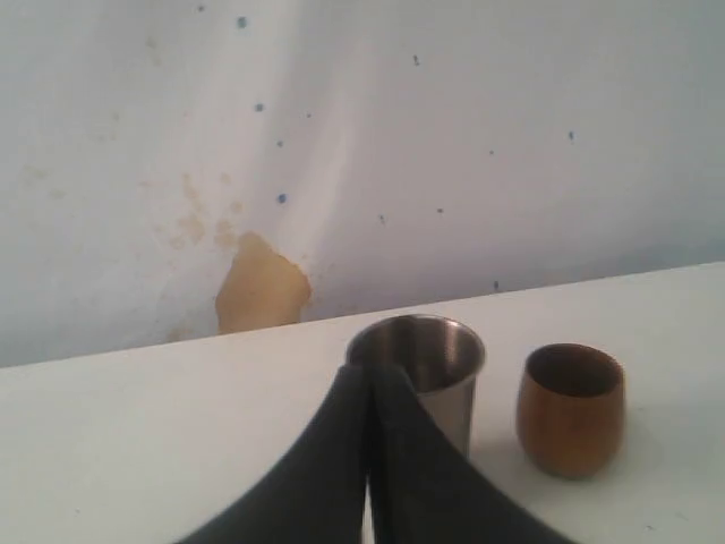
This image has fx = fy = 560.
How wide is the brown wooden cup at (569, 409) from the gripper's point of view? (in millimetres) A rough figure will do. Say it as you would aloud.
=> Seventy-three millimetres.
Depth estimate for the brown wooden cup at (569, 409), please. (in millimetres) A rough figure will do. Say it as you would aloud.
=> Three hundred eighty-four millimetres.
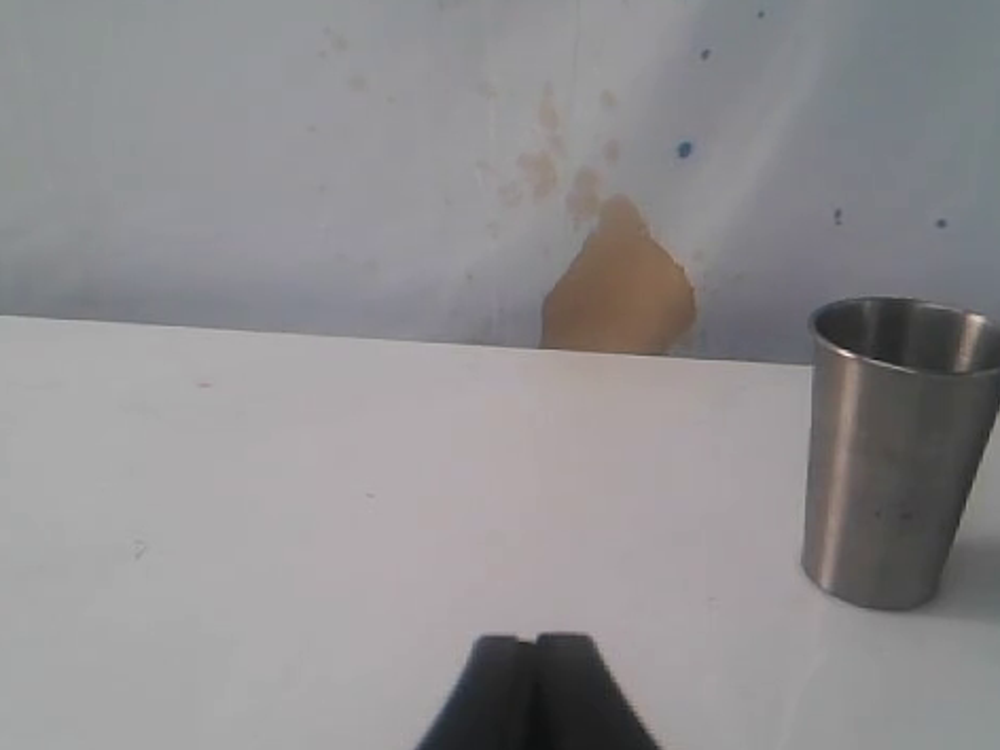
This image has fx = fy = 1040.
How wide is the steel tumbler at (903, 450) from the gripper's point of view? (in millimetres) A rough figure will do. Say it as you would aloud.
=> Seventy-two millimetres.
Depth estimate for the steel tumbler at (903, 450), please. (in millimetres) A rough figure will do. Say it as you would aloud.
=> Four hundred thirty-six millimetres.
